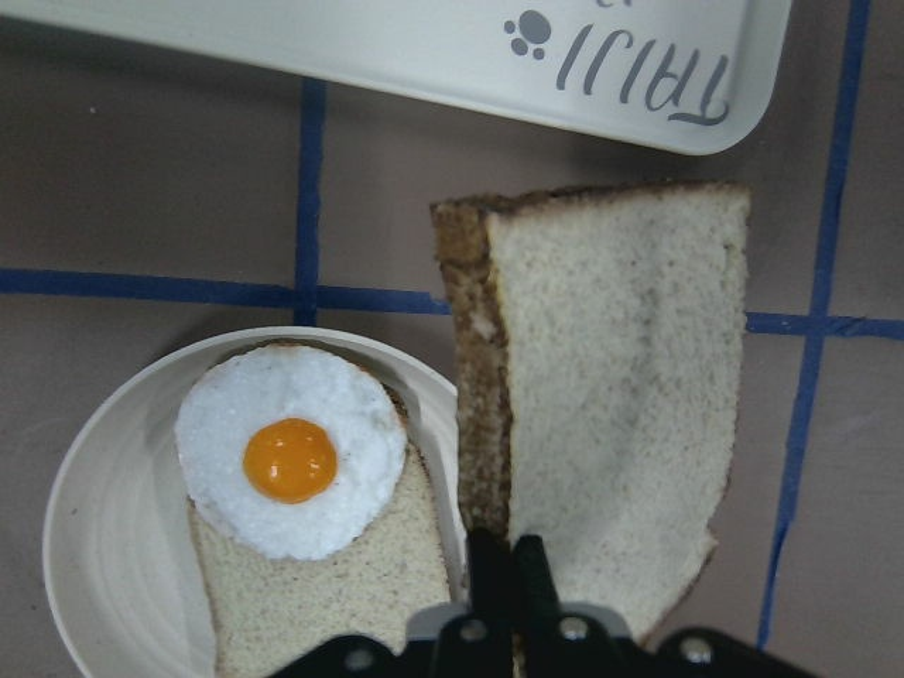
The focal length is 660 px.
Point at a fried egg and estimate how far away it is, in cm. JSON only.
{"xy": [290, 437], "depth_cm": 26.3}
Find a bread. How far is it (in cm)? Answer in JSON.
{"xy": [598, 297], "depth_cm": 15.2}
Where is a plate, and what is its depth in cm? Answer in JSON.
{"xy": [127, 596], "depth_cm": 28.8}
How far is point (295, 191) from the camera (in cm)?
28.0
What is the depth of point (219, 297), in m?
0.28
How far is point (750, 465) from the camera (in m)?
0.33
